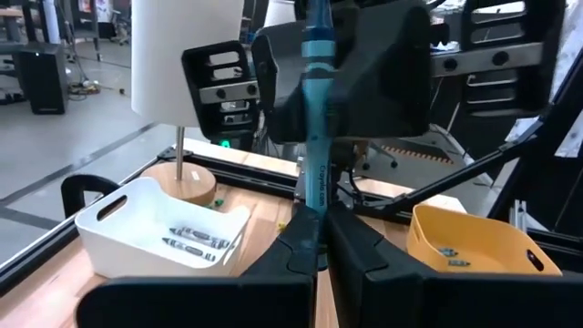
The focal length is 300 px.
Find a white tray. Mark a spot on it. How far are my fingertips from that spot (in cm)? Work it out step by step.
Where the fingertips would meet: at (320, 218), depth ≈ 11.0 cm
White tray: at (138, 231), depth ≈ 46.0 cm
Ahead = object depth - fingertip depth = 46.0 - 11.0 = 35.0 cm
Right of the fingertips ≈ -25.2 cm
Down from the fingertips ≈ 8.4 cm
Total distance = √(ahead² + right² + down²) = √(35.0² + (-25.2)² + 8.4²) = 43.9 cm
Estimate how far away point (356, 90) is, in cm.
10.3
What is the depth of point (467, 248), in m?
0.558
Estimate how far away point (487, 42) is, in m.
0.138
